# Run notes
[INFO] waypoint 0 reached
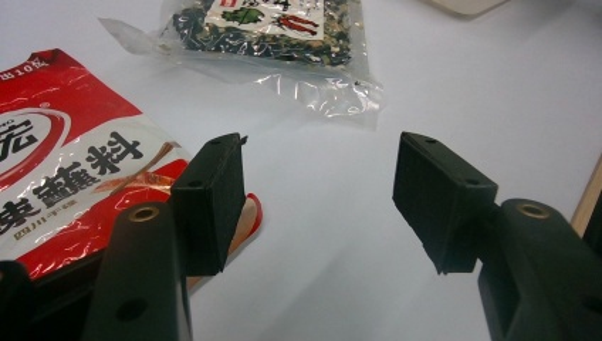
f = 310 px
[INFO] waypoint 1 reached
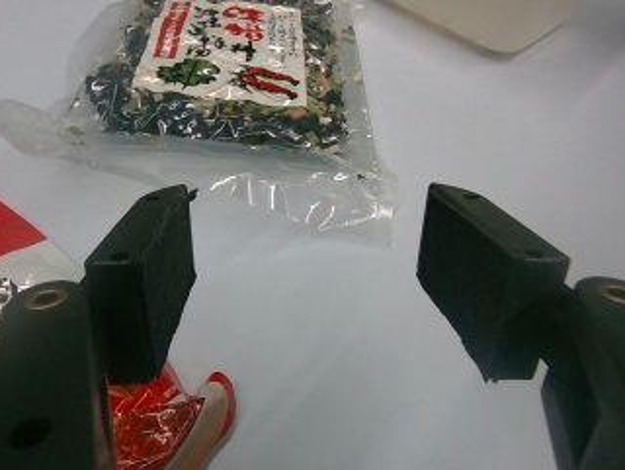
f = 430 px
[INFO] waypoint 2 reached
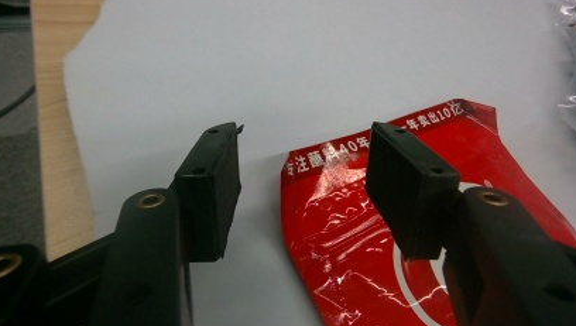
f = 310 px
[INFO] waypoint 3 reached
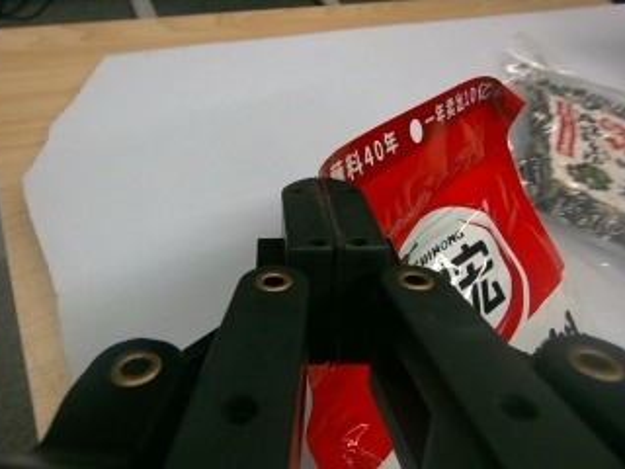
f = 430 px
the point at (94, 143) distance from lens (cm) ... 25.1
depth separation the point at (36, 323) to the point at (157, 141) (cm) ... 7.0
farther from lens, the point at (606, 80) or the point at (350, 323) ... point at (606, 80)
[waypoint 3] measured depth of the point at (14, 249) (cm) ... 21.6
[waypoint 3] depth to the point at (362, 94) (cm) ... 33.9
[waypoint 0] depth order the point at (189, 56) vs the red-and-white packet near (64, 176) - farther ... point at (189, 56)
